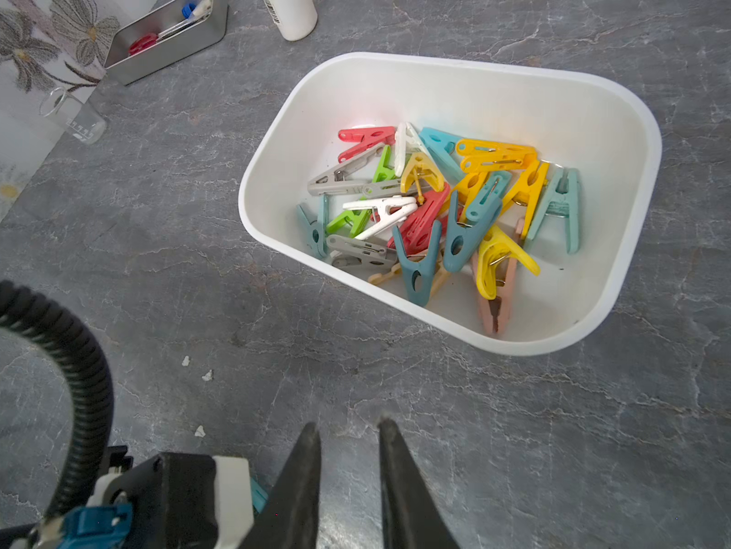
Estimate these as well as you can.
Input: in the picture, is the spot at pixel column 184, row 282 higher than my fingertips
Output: yes
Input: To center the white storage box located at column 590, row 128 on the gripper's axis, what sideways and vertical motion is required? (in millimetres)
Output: right 154 millimetres, up 73 millimetres
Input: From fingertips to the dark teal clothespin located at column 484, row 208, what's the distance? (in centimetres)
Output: 17.5 centimetres
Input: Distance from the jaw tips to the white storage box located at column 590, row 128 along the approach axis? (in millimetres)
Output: 148 millimetres
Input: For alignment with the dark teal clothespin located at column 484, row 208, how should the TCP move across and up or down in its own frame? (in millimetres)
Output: right 95 millimetres, up 26 millimetres
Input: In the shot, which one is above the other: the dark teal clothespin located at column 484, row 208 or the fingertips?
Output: the dark teal clothespin located at column 484, row 208
